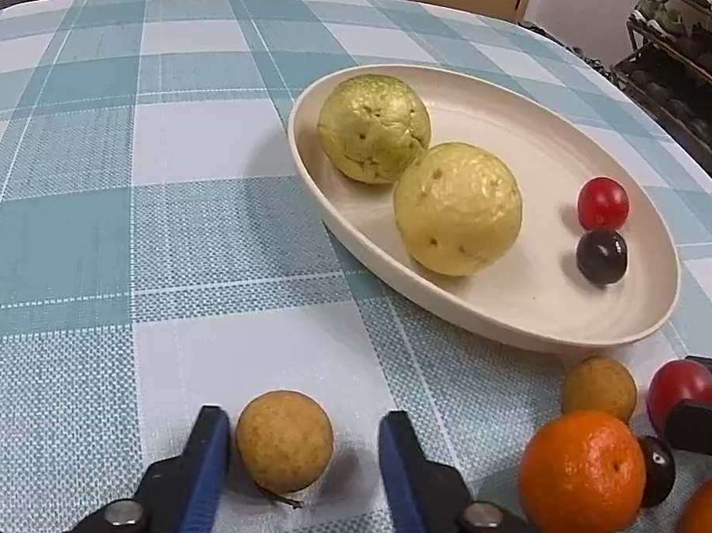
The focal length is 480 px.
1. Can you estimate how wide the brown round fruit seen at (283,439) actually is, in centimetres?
2.7 cm
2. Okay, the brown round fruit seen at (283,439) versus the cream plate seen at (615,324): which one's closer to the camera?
The brown round fruit
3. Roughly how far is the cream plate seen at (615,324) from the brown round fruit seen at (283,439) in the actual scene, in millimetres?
170 mm
